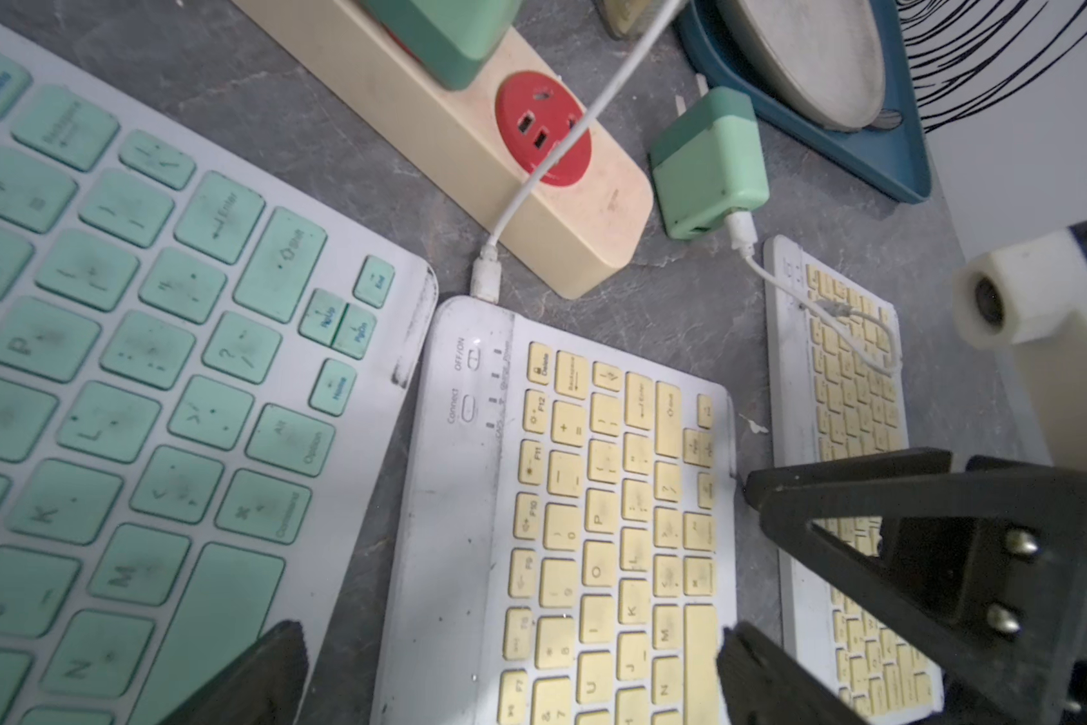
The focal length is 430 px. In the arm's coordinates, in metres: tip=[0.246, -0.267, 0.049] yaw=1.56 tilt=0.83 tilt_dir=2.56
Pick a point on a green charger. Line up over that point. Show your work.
Green charger: at (706, 154)
Where the gripper would land: (452, 599)
Offset right in the image ≈ 0.100 m
Offset up in the image ≈ 0.160 m
Image right, in the arm's axes = (cos(yaw), sin(yaw)) = (cos(1.56), sin(1.56)) = (0.011, 1.000)
Image up, in the arm's axes = (-sin(yaw), cos(yaw)) = (-1.000, 0.011)
Move = offset right * image right + offset up * image up = 0.100 * (0.011, 1.000) + 0.160 * (-1.000, 0.011) = (-0.159, 0.102) m
Goal = tip + move = (0.246, -0.267) + (-0.159, 0.102) = (0.087, -0.165) m
Distance to move = sqrt((-0.159)^2 + 0.102^2) = 0.189 m
Lined up before moving (within 0.02 m)? 0.189 >= 0.02, so no
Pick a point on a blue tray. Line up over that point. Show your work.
Blue tray: at (719, 57)
Where the gripper would land: (452, 599)
Offset right in the image ≈ 0.153 m
Offset up in the image ≈ 0.255 m
Image right, in the arm's axes = (cos(yaw), sin(yaw)) = (cos(1.56), sin(1.56)) = (0.011, 1.000)
Image up, in the arm's axes = (-sin(yaw), cos(yaw)) = (-1.000, 0.011)
Move = offset right * image right + offset up * image up = 0.153 * (0.011, 1.000) + 0.255 * (-1.000, 0.011) = (-0.253, 0.156) m
Goal = tip + move = (0.246, -0.267) + (-0.253, 0.156) = (-0.007, -0.111) m
Distance to move = sqrt((-0.253)^2 + 0.156^2) = 0.297 m
Lined up before moving (within 0.02 m)? 0.297 >= 0.02, so no
